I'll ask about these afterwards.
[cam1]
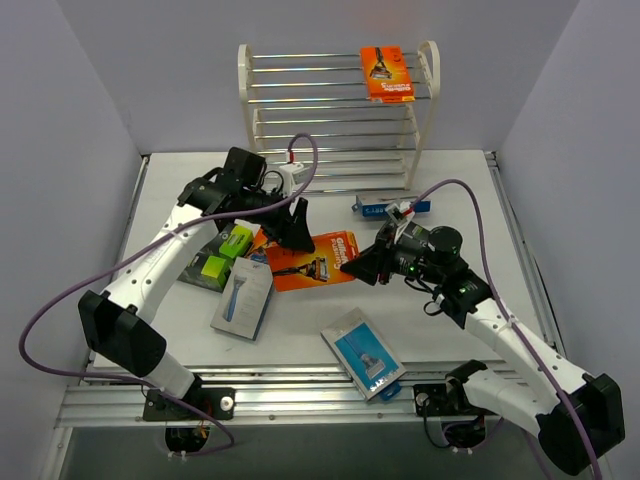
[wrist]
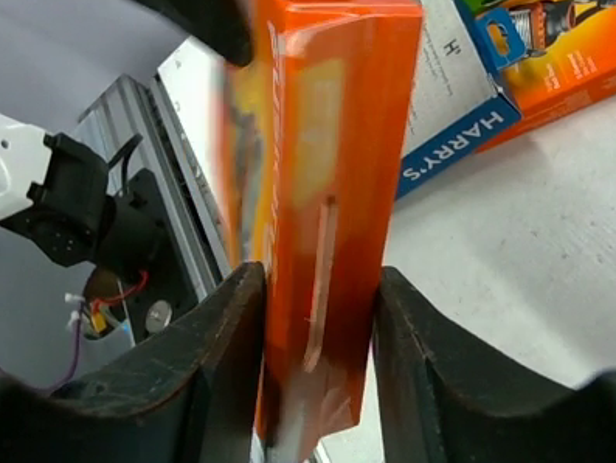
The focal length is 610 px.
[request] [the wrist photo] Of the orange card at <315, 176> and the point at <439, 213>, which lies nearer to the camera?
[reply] the orange card at <315, 176>
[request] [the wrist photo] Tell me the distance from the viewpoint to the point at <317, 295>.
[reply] 12.3 cm
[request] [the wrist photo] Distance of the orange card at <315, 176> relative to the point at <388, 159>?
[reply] 1.4 cm
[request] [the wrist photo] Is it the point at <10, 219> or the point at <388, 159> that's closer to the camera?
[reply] the point at <388, 159>
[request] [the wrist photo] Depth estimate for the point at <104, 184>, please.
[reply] 51.4 cm
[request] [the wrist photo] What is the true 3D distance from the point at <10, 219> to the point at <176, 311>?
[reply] 15.1 cm
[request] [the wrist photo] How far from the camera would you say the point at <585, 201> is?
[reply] 36.7 cm
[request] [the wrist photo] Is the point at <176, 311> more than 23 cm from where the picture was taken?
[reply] yes
